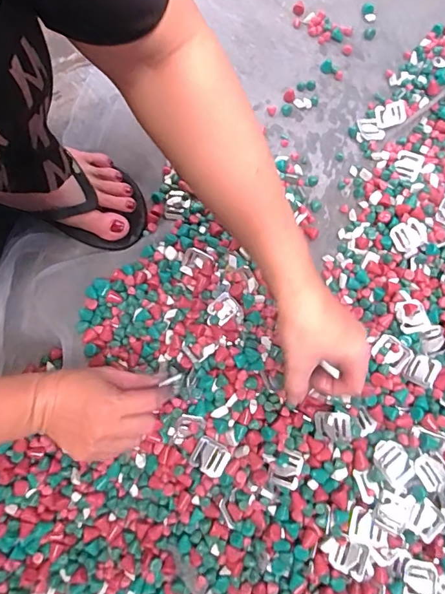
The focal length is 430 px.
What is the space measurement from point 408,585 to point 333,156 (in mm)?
454

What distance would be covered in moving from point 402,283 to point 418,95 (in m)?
0.24

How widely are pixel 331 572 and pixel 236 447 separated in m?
0.14

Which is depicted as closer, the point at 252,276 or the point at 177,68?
the point at 177,68

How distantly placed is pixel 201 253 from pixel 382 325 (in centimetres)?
21.3

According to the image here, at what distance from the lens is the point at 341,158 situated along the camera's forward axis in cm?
50.5

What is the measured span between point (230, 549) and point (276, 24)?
0.60 metres

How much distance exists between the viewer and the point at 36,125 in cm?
28.4

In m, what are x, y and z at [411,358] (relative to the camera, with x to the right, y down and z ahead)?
(0.195, 0.062, 0.430)

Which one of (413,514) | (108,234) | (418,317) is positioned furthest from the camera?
(108,234)

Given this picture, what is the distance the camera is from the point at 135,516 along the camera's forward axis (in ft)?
1.56

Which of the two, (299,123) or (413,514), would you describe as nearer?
(413,514)

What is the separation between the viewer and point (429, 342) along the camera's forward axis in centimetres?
43.3

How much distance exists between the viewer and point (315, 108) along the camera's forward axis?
0.51m

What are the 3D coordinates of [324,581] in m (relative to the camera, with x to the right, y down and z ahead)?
(0.097, 0.262, 0.407)

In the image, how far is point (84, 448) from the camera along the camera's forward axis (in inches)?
15.86

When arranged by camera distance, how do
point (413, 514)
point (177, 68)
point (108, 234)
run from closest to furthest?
point (177, 68) → point (413, 514) → point (108, 234)

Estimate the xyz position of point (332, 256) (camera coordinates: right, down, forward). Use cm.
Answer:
(13.1, -4.9, 49.6)

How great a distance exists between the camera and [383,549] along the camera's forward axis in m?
0.41

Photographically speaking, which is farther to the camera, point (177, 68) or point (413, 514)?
point (413, 514)

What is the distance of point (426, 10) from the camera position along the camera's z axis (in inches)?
20.44

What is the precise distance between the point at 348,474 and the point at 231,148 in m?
0.32

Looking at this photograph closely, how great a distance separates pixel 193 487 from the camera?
0.45 meters
